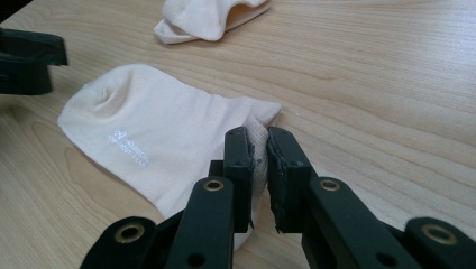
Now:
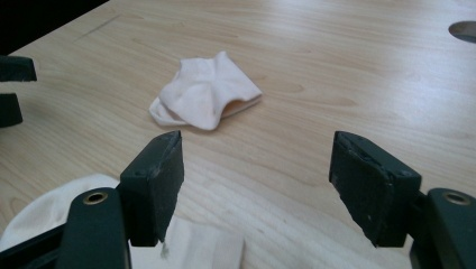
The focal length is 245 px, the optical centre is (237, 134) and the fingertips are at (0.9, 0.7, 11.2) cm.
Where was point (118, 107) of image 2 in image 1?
[125, 35]
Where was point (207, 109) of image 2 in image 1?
[212, 20]
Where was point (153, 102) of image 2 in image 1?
[157, 24]
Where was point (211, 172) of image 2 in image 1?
[218, 79]
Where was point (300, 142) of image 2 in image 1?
[315, 41]
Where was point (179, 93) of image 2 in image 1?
[182, 6]
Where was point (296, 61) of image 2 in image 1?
out of view
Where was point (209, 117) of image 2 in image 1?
[214, 27]
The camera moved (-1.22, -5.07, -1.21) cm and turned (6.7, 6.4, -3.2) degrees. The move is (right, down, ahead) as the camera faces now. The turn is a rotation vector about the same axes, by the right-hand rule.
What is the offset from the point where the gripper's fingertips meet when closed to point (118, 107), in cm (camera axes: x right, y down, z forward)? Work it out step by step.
In image 1: (125, 35)
Lens distortion: small
Corrected for the turn = (125, 35) rotated by (-6.7, -6.4, 3.2) degrees = (101, 56)
Disparity in y = 56 − 107 = -51 px
Pixels from centre = 56 − 134 = -78 px
Depth = (focal length × move down − pixels from centre × move ahead) / disparity = (245 × (-5.07) − (-78) × (-1.21)) / (-51) = (-1242.15 − 94.38) / (-51) = -1336.53 / (-51) = 26.2 cm
Right of the camera = (x − centre x) × depth / focal length = (118 − 237) × 26.2 / 245 = -12.7 cm
Down from the camera = (y − centre y) × depth / focal length = (107 − 134) × 26.2 / 245 = -2.9 cm
From the fingertips = (right, down, depth) − fingertips = (-12.7, -2.9, 26.2) − (0.9, 0.7, 11.2) = (-13.6, -3.6, 15.0) cm
Between the fingers? no
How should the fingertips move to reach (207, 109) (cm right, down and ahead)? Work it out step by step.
In image 1: (212, 20)
Lens distortion: small
Corrected for the turn = (212, 20) rotated by (-6.7, -6.4, 3.2) degrees = (191, 50)
Disparity in y = 50 − 109 = -59 px
Pixels from centre = 50 − 134 = -84 px
Depth = (focal length × move down − pixels from centre × move ahead) / disparity = (245 × (-5.07) − (-84) × (-1.21)) / (-59) = (-1242.15 − 101.64) / (-59) = -1343.79 / (-59) = 22.8 cm
Right of the camera = (x − centre x) × depth / focal length = (207 − 237) × 22.8 / 245 = -2.8 cm
Down from the camera = (y − centre y) × depth / focal length = (109 − 134) × 22.8 / 245 = -2.3 cm
From the fingertips = (right, down, depth) − fingertips = (-2.8, -2.3, 22.8) − (0.9, 0.7, 11.2) = (-3.7, -3.0, 11.6) cm
Between the fingers? no
